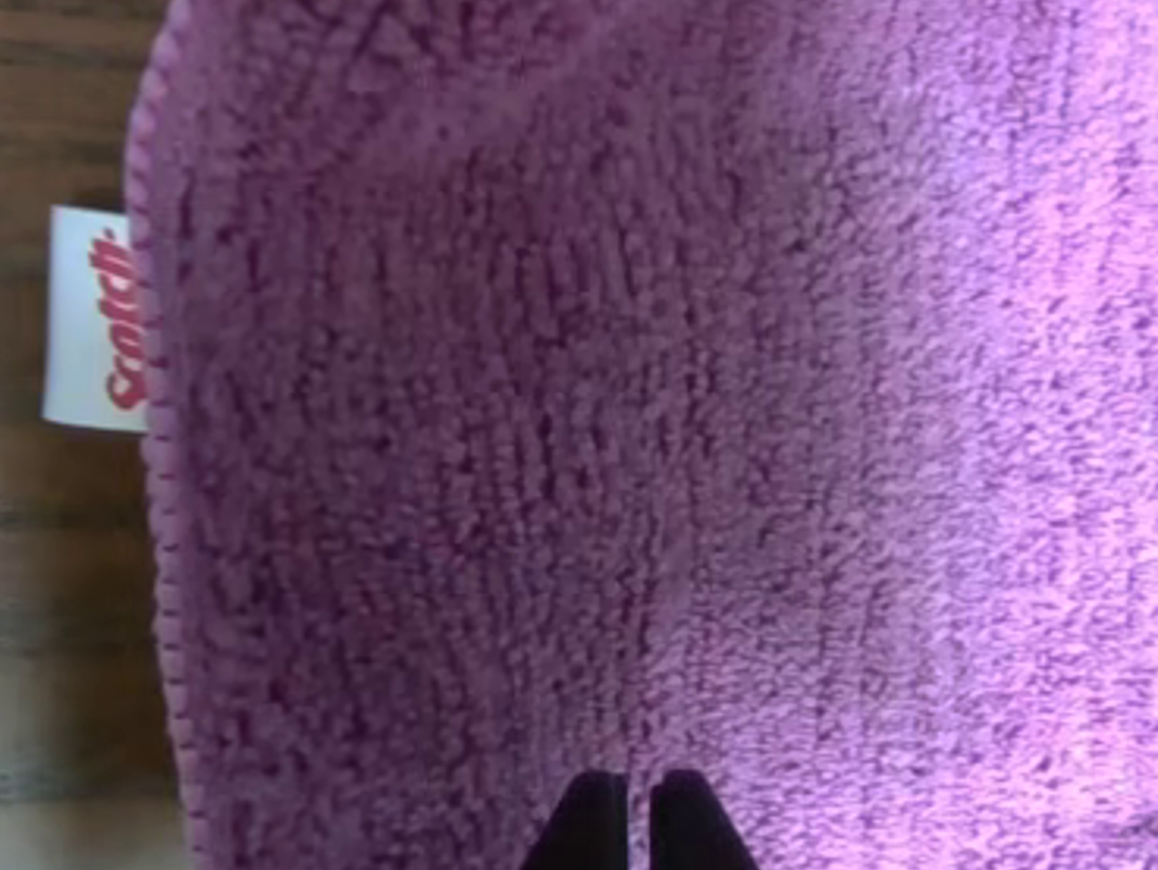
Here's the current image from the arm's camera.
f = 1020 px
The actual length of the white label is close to 2.1 cm.
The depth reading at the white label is 9.8 cm.
